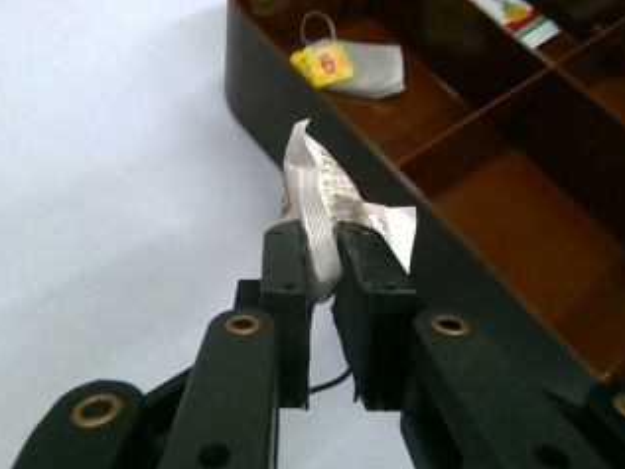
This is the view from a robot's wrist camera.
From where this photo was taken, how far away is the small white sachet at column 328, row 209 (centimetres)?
10 centimetres.

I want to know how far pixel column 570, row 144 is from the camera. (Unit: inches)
9 inches.

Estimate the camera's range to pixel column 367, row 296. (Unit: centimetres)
8 centimetres.

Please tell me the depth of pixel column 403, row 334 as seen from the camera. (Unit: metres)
0.08 metres.

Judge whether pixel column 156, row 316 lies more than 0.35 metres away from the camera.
No.

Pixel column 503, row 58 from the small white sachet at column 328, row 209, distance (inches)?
7 inches.

